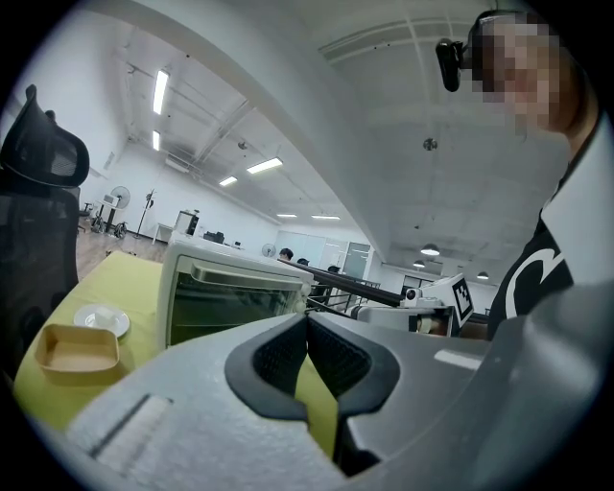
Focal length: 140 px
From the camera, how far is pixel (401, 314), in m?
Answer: Approx. 0.149 m
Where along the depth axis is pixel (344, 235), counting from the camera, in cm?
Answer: Approx. 582.5 cm
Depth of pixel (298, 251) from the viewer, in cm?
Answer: Approx. 606.4 cm
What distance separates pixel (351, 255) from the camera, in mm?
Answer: Approx. 5525 mm
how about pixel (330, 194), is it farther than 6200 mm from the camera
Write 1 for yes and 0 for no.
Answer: 0
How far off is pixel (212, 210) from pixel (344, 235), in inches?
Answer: Approx. 216.8 in
